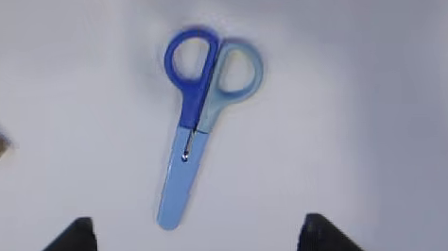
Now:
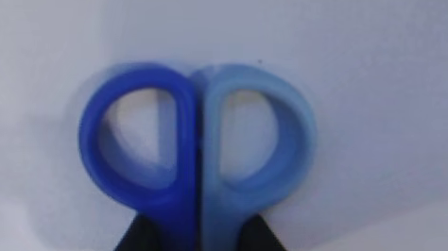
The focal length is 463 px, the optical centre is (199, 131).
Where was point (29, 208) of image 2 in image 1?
[129, 80]
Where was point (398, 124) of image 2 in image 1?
[293, 75]
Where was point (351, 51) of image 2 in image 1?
[277, 39]
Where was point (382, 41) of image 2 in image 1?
[290, 37]
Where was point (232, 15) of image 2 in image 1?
[233, 13]
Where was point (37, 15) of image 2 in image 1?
out of view
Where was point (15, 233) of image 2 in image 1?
[119, 91]
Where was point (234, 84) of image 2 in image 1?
[227, 40]
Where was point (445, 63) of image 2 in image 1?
[314, 52]
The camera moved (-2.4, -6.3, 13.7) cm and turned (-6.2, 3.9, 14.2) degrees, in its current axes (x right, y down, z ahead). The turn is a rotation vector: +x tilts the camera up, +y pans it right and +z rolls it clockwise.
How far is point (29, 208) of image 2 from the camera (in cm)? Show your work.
In image 1: (129, 80)
Lens distortion: small
With the camera's turn undone = (129, 80) rotated by (6.2, -3.9, -14.2) degrees = (78, 51)
Shift in y = 51 - 208 = -157 px
Pixels from centre = 51 - 131 = -80 px
Depth = (focal length * move down - pixels from centre * move ahead) / shift = (463 * (-6.3) - (-80) * 13.7) / (-157) = (-2916.9 - (-1096)) / (-157) = -1820.9 / (-157) = 11.6 cm
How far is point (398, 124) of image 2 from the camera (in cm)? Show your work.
In image 1: (293, 75)
Lens distortion: small
With the camera's turn undone = (293, 75) rotated by (6.2, -3.9, -14.2) degrees = (240, 7)
Shift in x = 240 - 398 = -158 px
Pixels from centre = 240 - 199 = 41 px
Depth = (focal length * move right - pixels from centre * move ahead) / shift = (463 * (-2.4) - 41 * 13.7) / (-158) = (-1111.2 - 561.7) / (-158) = -1672.9 / (-158) = 10.6 cm
